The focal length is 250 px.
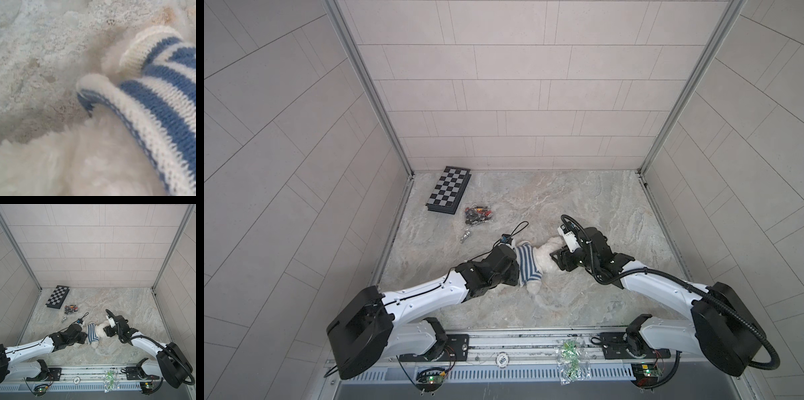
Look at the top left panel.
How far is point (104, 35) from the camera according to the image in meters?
0.199

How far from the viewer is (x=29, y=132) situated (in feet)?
0.574

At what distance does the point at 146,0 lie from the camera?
8.31 inches

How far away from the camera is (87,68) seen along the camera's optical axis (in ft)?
0.625

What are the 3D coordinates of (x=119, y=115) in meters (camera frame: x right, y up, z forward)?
(0.008, -0.006, 0.098)

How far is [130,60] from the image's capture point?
5.57 inches

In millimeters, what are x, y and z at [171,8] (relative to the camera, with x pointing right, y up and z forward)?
(59, 66, 211)

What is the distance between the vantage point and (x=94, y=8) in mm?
206

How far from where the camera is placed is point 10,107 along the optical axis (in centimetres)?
18.0

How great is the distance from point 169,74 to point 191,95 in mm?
16

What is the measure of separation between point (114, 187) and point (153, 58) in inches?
2.73

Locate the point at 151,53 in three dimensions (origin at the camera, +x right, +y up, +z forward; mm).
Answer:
(28, 21, 137)

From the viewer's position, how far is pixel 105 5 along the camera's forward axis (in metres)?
0.207

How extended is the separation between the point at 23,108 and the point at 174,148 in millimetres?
119

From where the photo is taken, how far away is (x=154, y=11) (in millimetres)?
209

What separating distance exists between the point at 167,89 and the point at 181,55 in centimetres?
3.5
